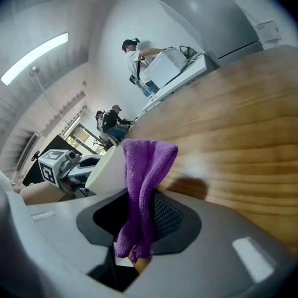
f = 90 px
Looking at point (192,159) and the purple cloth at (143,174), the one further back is point (192,159).
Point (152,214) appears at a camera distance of 8.4 centimeters.
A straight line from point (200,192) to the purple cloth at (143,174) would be 7.4 centimeters long.
